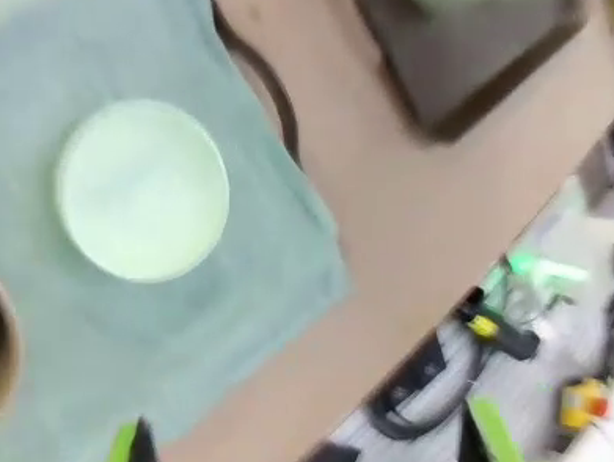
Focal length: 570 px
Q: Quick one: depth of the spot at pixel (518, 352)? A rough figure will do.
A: That's 32 inches.
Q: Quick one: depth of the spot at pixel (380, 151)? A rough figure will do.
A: That's 21 inches.
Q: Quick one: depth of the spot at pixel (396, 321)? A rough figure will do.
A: That's 22 inches.
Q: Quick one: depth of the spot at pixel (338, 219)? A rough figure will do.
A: That's 20 inches.
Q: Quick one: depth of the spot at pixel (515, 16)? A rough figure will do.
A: That's 25 inches.
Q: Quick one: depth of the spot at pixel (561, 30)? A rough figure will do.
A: That's 27 inches.
